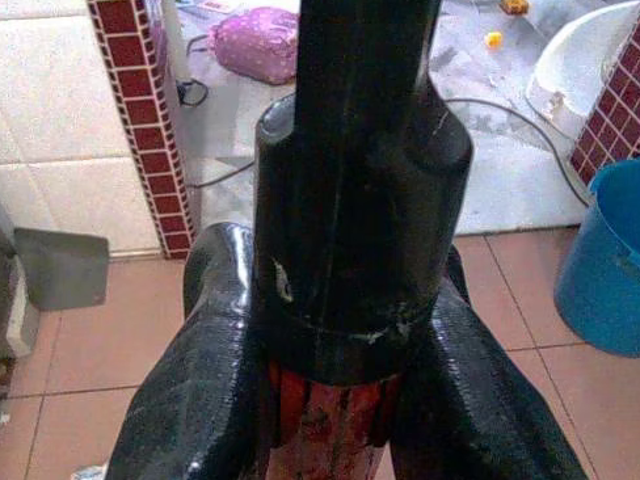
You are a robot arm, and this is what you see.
What is the distance between the camera and point [585, 109]?
A. 2.241 metres
B. 1.278 metres
B. 1.278 metres
Which is farther from the spot the photo was taken from, point [40, 210] or point [394, 311]?
A. point [40, 210]
B. point [394, 311]
A. point [40, 210]
Is point [584, 425] set back farther from the camera than point [331, 367]?
A. Yes
B. No
A. Yes
Can you tell how far point [540, 206] is from the camera?
A. 1.690 metres
B. 0.817 metres
C. 1.175 metres
D. 0.569 metres
C. 1.175 metres
Depth reading at point [26, 226]?
A. 1.560 metres
B. 0.587 metres
C. 0.957 metres
C. 0.957 metres
